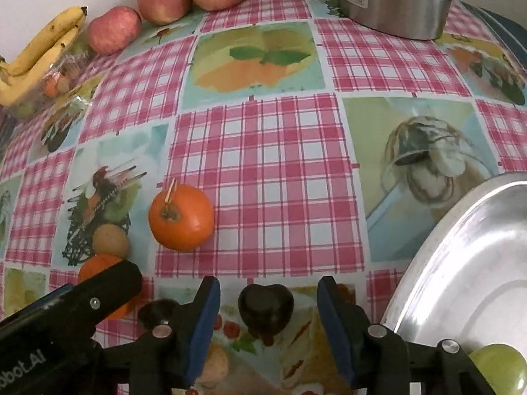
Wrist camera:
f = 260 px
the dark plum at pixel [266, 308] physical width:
2.8cm
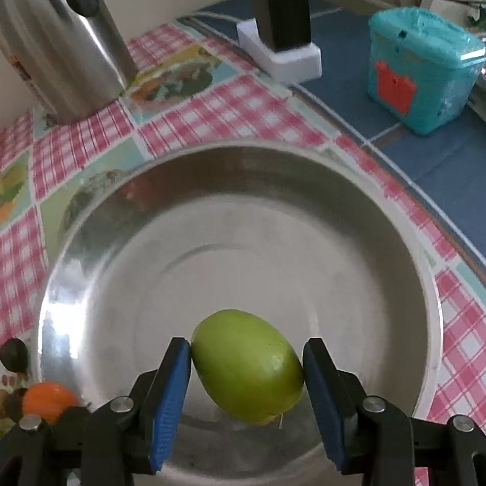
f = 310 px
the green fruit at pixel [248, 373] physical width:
5.1cm
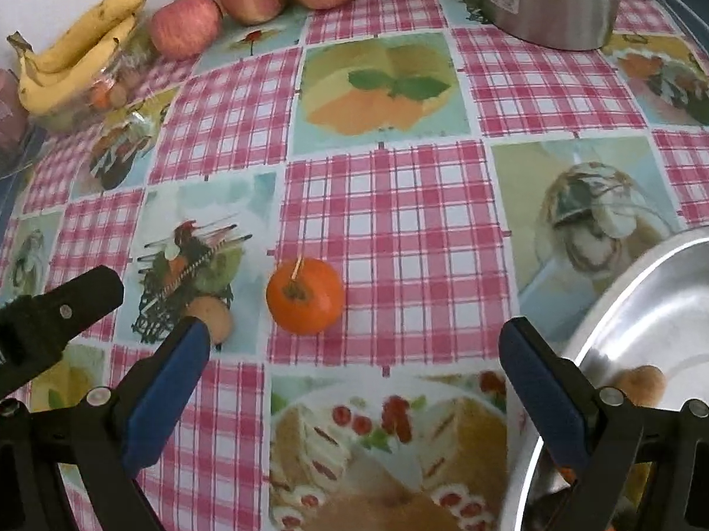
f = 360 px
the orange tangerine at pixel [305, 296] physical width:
3.6cm
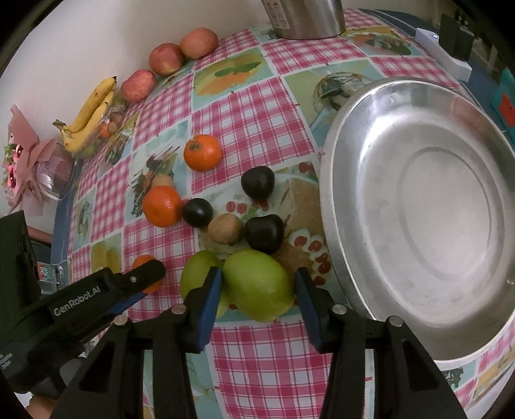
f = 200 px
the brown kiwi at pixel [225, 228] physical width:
2.6cm
